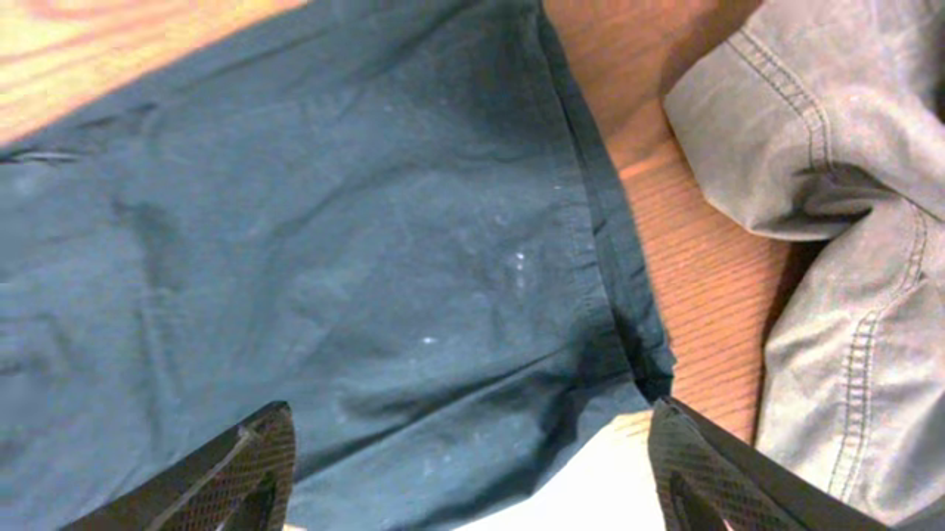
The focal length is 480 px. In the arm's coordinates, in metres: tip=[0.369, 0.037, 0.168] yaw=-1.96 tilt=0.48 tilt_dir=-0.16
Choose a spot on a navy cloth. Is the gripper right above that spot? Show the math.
Navy cloth: at (316, 226)
Spot straight below the gripper: (506, 338)
Gap right in the image ≈ -0.111 m
Gap up in the image ≈ 0.063 m
Image right, in the arm's axes = (cos(yaw), sin(yaw)) = (cos(-1.96), sin(-1.96)) = (-0.379, -0.925)
Image up, in the arm's axes = (-sin(yaw), cos(yaw)) = (0.925, -0.379)
Move = gap right × image right + gap up × image up = -0.111 × (-0.379, -0.925) + 0.063 × (0.925, -0.379) = (0.100, 0.079) m
New position = tip + move = (0.369, 0.037) + (0.100, 0.079) = (0.469, 0.116) m
Distance to move = √(0.100² + 0.079²) = 0.127 m
Lined up (within 0.02 m)? 0.127 ≥ 0.02, so no
